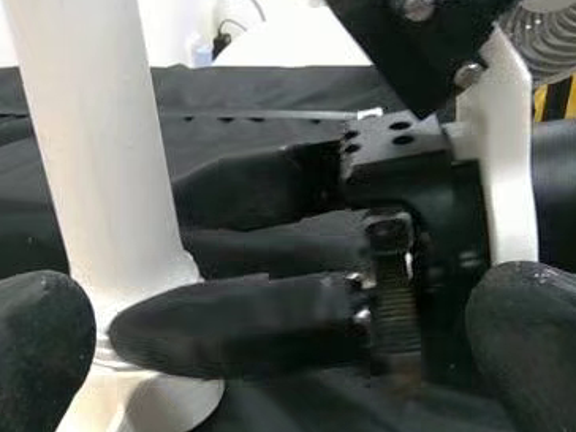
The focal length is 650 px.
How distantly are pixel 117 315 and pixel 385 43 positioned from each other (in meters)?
0.095

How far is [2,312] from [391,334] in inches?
3.60

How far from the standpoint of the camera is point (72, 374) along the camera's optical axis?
86 millimetres

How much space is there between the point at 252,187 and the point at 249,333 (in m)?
0.069

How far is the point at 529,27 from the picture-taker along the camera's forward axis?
1.759ft

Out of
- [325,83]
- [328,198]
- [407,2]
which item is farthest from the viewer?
[325,83]

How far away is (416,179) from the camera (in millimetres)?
155

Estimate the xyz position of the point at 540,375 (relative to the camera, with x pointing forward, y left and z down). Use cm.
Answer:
(8.1, -3.1, 2.0)

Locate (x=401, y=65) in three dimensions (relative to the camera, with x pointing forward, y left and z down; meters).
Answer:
(0.139, -0.023, -0.032)

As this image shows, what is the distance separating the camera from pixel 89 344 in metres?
0.096

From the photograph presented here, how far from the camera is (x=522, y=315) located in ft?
0.286

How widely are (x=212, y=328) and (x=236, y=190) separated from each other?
6.7 cm

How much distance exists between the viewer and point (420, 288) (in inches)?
6.08

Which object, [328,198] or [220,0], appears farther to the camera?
[220,0]

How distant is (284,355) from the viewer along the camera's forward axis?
14.6 centimetres

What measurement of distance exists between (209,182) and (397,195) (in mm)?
73

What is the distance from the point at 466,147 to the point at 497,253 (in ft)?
0.084

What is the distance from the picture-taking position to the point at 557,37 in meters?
0.550

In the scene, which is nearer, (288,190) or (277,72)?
(288,190)

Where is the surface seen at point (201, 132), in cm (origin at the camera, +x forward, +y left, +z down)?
(38.7, 5.3, -5.1)

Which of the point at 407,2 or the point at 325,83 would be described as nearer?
the point at 407,2

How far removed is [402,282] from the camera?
0.487 feet

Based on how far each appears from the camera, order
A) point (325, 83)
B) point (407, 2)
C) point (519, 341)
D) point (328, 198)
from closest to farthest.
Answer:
point (519, 341) → point (407, 2) → point (328, 198) → point (325, 83)
